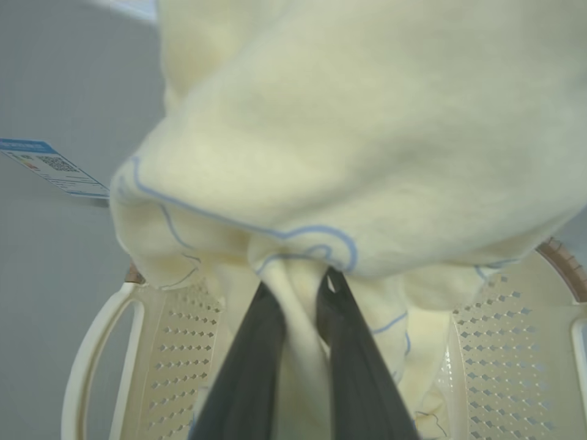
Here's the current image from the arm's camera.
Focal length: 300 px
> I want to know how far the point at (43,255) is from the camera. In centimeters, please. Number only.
32.8
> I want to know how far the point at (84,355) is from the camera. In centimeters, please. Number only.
15.2
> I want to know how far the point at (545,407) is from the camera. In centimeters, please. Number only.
17.7
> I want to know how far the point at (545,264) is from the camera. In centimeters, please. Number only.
18.5
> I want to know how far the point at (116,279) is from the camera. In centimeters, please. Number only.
31.8
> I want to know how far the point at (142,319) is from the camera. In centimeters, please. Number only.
19.3
